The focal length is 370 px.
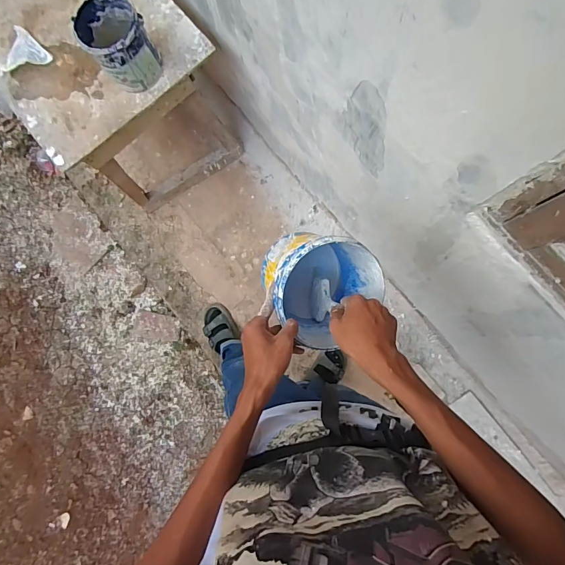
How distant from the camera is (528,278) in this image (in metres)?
0.672

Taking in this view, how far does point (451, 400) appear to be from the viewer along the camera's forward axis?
1408mm

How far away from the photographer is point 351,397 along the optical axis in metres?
0.837

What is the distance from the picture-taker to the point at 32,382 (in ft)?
5.262

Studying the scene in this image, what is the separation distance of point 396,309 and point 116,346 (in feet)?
3.820

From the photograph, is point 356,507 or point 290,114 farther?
point 290,114

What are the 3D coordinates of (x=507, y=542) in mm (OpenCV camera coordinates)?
(205, 237, 345)

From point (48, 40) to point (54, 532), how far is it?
5.899 ft

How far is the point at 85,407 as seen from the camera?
61.72 inches

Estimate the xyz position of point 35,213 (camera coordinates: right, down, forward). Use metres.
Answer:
(-1.134, -0.317, 1.706)

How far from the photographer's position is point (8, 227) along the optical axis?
1702mm

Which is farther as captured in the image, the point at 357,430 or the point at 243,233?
the point at 243,233

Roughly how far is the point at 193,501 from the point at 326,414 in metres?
0.181

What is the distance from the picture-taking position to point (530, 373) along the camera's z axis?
0.939 m

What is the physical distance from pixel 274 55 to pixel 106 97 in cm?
49.5

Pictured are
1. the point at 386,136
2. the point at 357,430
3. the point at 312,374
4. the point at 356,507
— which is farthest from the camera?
the point at 312,374

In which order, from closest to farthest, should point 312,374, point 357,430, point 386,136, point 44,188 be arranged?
point 357,430, point 386,136, point 312,374, point 44,188

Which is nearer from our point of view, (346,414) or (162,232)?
(346,414)

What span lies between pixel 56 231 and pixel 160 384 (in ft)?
2.765

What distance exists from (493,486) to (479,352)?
2.857ft

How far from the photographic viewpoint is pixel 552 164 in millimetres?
469

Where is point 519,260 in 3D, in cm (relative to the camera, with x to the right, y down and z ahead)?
(41.5, -3.9, 65.9)

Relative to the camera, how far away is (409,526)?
0.970 feet
